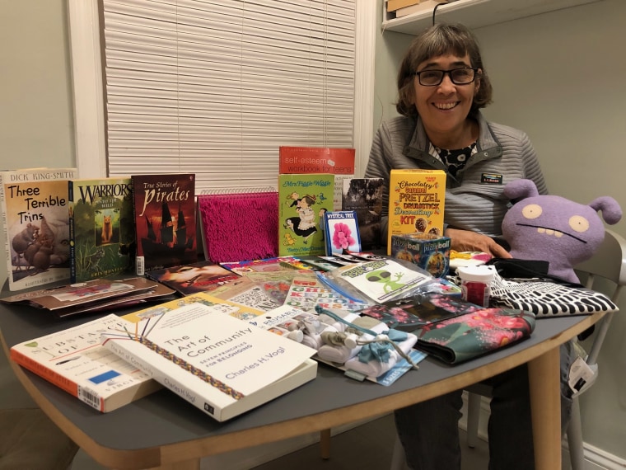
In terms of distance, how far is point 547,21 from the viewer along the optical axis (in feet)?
5.74

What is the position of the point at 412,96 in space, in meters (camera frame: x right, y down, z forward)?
(0.36, -0.50, 1.72)

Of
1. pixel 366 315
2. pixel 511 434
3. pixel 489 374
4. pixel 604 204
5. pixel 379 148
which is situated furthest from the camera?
pixel 379 148

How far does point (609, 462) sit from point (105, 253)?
181 centimetres

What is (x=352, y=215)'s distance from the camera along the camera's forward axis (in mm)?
1472

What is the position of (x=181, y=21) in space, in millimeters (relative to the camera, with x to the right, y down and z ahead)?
(-410, -667, 1486)

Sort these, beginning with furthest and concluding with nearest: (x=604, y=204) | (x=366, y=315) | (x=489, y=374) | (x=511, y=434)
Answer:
(x=604, y=204) → (x=511, y=434) → (x=366, y=315) → (x=489, y=374)

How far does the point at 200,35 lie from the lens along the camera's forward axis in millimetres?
1527

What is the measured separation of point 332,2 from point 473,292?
1.36 metres

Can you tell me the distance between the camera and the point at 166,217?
4.05 feet

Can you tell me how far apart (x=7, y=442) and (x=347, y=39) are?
1.70 meters

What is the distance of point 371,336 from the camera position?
74 centimetres

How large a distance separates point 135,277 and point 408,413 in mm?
751

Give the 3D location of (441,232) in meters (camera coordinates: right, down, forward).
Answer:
(0.38, -0.01, 1.40)

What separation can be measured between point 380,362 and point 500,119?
1.58m

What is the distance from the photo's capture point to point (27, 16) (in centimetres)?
125

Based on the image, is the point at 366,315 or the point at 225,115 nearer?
the point at 366,315

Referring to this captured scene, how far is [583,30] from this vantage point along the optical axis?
1.65 metres

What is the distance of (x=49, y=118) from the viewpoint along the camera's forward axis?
1318 millimetres

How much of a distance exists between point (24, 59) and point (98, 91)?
0.19 meters

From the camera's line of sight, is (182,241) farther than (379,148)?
No

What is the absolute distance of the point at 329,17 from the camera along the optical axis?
1.84 meters
